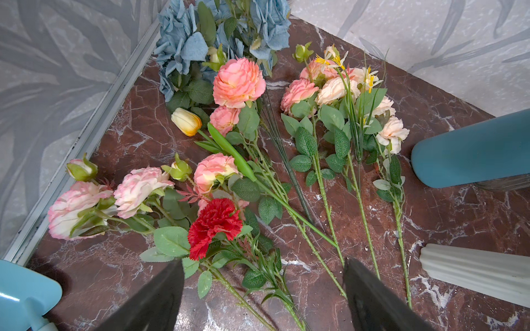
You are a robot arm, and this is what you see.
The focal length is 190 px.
If the red flower at [218, 218] and the blue vase at [481, 152] got mixed up and traded places, where would the blue vase at [481, 152] sit relative to the red flower at [218, 218] afterward, left or right?
1: left
2: right
Answer:
1: left
Scanning the image right to left, which of the red flower at [218, 218] or the white ribbed vase at [483, 276] would the arm reach last?
1: the red flower
2: the white ribbed vase
Answer:
1: the red flower
